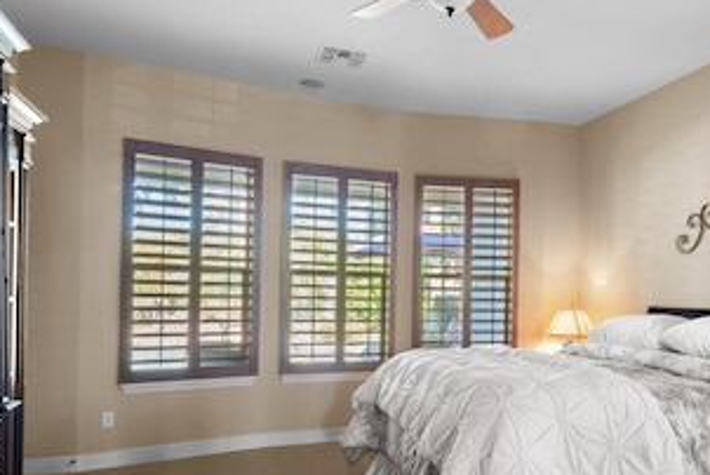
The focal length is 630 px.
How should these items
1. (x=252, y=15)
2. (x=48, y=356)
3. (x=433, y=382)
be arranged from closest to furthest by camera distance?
1. (x=433, y=382)
2. (x=252, y=15)
3. (x=48, y=356)

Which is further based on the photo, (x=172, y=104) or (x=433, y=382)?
(x=172, y=104)

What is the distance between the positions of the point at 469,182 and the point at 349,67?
1.60m

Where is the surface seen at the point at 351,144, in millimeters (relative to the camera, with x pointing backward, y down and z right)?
(-5866, -795, 44)

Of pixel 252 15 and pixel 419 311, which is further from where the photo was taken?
pixel 419 311

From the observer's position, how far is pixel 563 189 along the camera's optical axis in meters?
5.98

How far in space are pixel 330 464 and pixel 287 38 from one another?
9.95ft

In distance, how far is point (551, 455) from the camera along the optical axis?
2.25 meters

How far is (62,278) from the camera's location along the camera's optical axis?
16.9ft

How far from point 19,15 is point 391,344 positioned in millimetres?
3430

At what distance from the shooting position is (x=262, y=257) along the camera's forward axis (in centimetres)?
559

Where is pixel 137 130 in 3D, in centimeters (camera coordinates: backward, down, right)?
(-537, -75, -151)

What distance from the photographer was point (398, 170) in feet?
19.4

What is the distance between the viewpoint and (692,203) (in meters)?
4.31

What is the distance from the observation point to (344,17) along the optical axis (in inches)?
164

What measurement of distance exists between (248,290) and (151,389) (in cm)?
103

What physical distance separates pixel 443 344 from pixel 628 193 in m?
2.16

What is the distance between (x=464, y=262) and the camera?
5876 mm

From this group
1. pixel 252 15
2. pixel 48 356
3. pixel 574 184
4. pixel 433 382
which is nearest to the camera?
pixel 433 382

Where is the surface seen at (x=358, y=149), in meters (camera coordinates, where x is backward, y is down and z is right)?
(-5.87, -0.76, 0.10)

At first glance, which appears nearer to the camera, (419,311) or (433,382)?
(433,382)

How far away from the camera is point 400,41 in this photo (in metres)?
4.41

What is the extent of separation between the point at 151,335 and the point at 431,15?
316 centimetres
